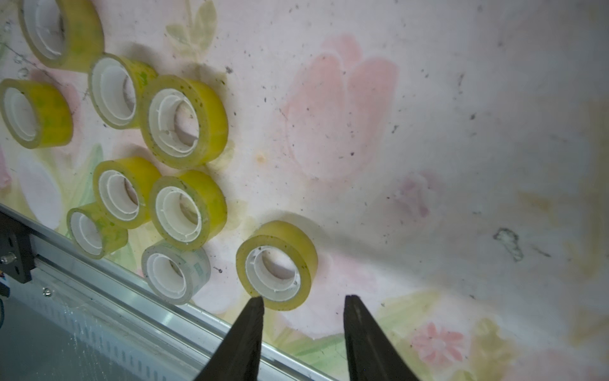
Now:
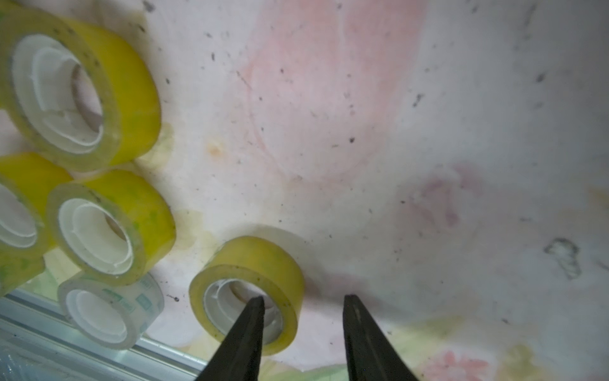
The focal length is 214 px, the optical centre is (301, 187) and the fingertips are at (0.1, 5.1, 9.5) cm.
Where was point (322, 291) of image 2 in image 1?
[330, 266]
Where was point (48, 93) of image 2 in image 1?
[163, 120]
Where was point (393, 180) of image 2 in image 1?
[380, 182]
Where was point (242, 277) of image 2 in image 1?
[274, 245]
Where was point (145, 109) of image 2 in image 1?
[221, 130]
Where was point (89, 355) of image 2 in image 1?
[143, 318]
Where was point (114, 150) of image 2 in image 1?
[202, 156]
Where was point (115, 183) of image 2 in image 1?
[194, 178]
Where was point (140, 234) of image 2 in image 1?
[208, 212]
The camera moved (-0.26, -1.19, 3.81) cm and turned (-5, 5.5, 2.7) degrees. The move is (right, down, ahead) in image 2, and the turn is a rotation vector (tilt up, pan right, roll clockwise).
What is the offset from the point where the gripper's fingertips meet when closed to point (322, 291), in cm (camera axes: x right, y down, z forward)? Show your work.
Same point in image 1: (330, 266)
Lens distortion: small
Corrected for the turn = (330, 266) rotated by (5, -5.5, -2.7) degrees = (312, 244)
Parallax in y = 244 - 291 = -47 px
Pixels from centre = 244 - 187 = 57 px
Depth = (focal length × move down - pixels from centre × move ahead) / parallax = (214 × (-1.19) - 57 × 3.81) / (-47) = (-254.66 - 217.17) / (-47) = -471.83 / (-47) = 10.0 cm
Right of the camera ≈ 1.0 cm
Down from the camera ≈ 4.5 cm
Offset = (right, down, depth) - fingertips = (1.0, 4.5, 10.0) - (0.1, 5.1, 9.5) = (0.9, -0.6, 0.5) cm
Between the fingers? maybe
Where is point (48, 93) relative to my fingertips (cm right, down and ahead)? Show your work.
Same point in image 1: (163, 120)
Lens distortion: small
Corrected for the turn = (163, 120) rotated by (5, -5.5, -2.7) degrees = (123, 101)
Parallax in x = 123 - 48 = 75 px
Pixels from centre = 123 - 301 = -178 px
Depth = (focal length × move right - pixels from centre × move ahead) / parallax = (214 × (-0.26) - (-178) × 3.81) / 75 = (-55.64 - (-678.18)) / 75 = 622.54 / 75 = 8.3 cm
Right of the camera ≈ -9.8 cm
Down from the camera ≈ -3.4 cm
Offset = (right, down, depth) - fingertips = (-9.8, -3.4, 8.3) - (0.1, 5.1, 9.5) = (-9.9, -8.5, -1.2) cm
Between the fingers? no
